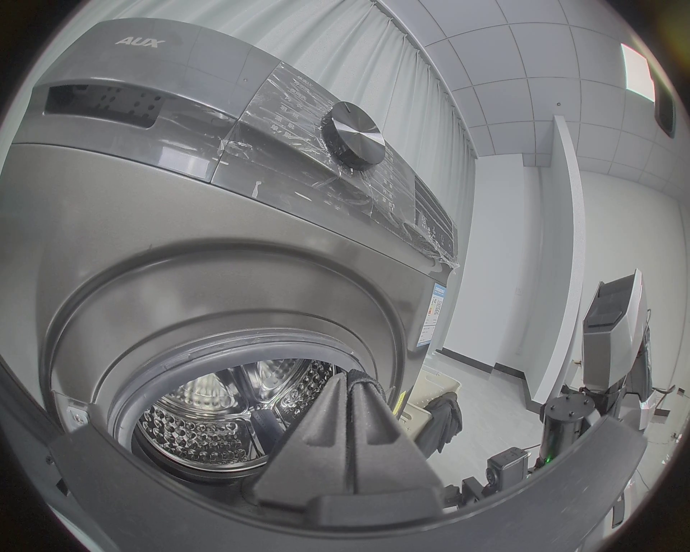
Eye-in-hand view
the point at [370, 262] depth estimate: 184 mm
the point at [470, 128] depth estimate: 1721 mm
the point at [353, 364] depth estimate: 204 mm
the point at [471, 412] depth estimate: 971 mm
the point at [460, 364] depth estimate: 1961 mm
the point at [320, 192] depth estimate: 133 mm
